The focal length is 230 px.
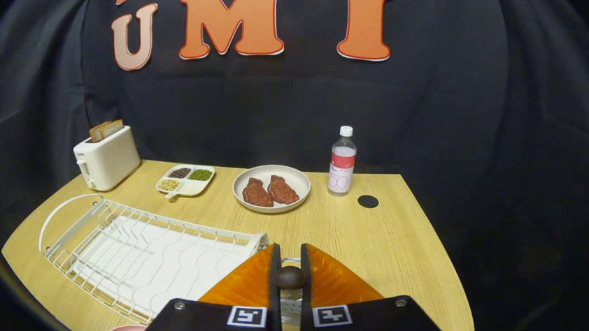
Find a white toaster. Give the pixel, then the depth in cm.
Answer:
[106, 157], 48.5 cm

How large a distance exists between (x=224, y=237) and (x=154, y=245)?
14.7 centimetres

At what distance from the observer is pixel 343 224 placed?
1.529 ft

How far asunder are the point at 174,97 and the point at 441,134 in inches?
35.45

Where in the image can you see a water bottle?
(342, 162)

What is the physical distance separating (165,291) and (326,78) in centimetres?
67.2

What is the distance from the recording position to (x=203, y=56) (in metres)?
0.592

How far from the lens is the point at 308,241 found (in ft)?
1.383

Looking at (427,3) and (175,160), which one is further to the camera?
(175,160)

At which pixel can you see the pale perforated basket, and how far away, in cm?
[156, 258], 33.2 cm

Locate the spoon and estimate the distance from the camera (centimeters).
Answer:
[289, 276], 10.0 centimeters

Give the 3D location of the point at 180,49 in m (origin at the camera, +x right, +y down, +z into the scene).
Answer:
(-0.368, -0.425, 0.584)

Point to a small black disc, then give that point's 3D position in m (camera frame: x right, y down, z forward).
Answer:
(368, 201), at (0.181, 0.103, 0.539)

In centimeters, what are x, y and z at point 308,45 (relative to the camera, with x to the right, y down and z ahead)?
(4.1, -37.5, 54.2)

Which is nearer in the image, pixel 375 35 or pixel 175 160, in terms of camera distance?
pixel 375 35

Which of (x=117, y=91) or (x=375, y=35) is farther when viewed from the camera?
(x=117, y=91)

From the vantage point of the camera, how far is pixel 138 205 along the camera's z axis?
1.579 ft

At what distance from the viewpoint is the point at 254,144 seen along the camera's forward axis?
73.4 centimetres

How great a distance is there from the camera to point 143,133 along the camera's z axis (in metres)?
0.787

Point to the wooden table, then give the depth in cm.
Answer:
[394,255], 37.0 cm

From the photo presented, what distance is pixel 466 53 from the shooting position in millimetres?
463

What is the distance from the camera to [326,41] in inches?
20.86

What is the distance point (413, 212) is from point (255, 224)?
363mm
